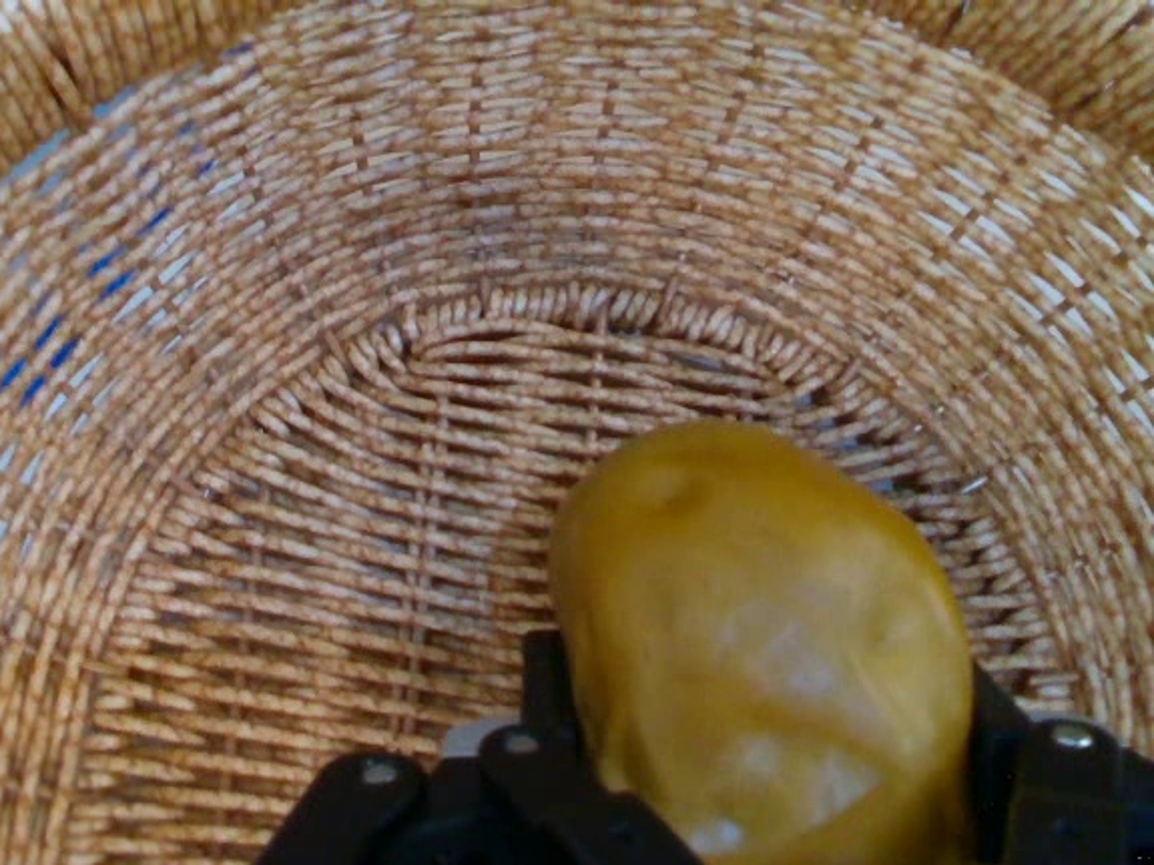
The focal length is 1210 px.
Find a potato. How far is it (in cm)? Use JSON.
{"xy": [759, 617], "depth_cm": 14.8}
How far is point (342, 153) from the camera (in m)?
0.211
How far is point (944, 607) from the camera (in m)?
0.154
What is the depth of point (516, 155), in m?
0.220
